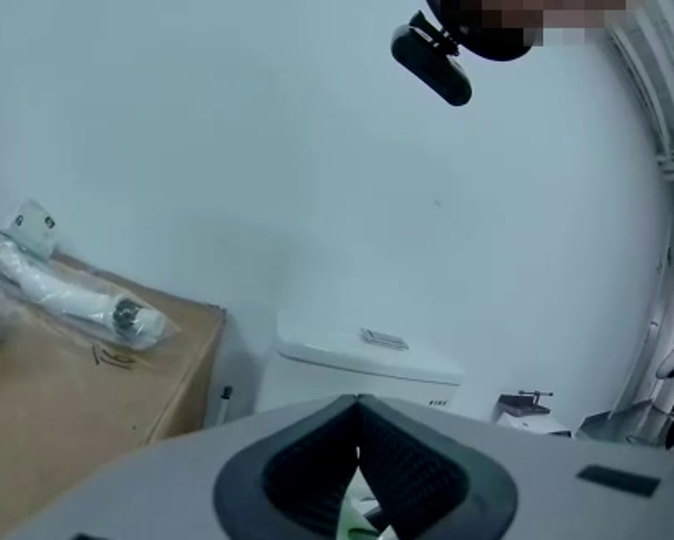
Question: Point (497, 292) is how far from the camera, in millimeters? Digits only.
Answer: 672

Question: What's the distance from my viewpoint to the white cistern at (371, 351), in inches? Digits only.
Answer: 15.0

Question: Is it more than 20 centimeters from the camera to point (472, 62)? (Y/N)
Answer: Y

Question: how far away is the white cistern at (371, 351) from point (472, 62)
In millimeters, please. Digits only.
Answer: 833

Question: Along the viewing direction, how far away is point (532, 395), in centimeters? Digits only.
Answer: 76.3

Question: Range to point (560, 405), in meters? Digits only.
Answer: 0.933

